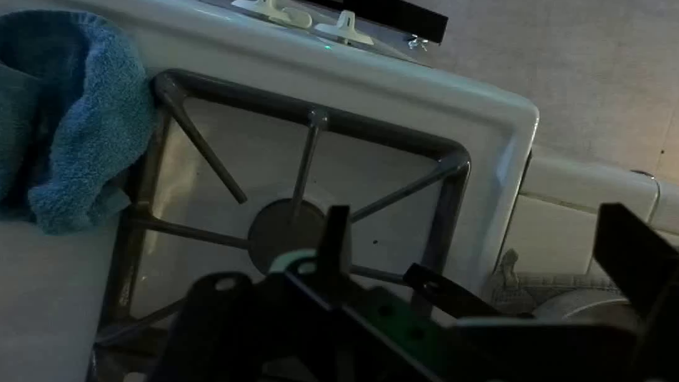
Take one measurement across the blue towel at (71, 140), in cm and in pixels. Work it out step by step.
Actual span ≈ 15.8 cm
Endpoints: (71, 12), (71, 230)
Apparent span = 230 − 12 = 218 px
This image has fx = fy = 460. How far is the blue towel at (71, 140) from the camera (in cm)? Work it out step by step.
Distance from the camera = focal length × actual span / apparent span = 460 × 15.8 / 218 = 33.3 cm
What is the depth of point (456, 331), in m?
0.091
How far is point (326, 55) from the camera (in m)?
0.363
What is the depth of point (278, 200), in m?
0.389
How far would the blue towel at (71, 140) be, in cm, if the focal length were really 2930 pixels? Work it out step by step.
Distance from the camera = focal length × actual span / apparent span = 2930 × 15.8 / 218 = 212.4 cm
